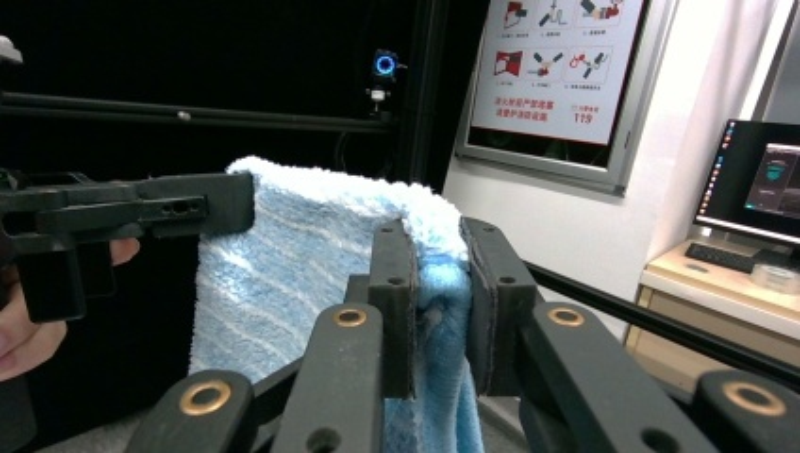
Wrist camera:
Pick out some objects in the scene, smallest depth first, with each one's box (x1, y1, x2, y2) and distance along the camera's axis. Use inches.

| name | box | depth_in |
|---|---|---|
| wooden desk | [625, 242, 800, 393] | 40.3 |
| black keyboard | [685, 242, 757, 274] | 48.3 |
| framed safety poster | [455, 0, 674, 194] | 49.7 |
| black computer monitor | [694, 119, 800, 268] | 50.2 |
| camera with blue light | [372, 49, 398, 85] | 51.1 |

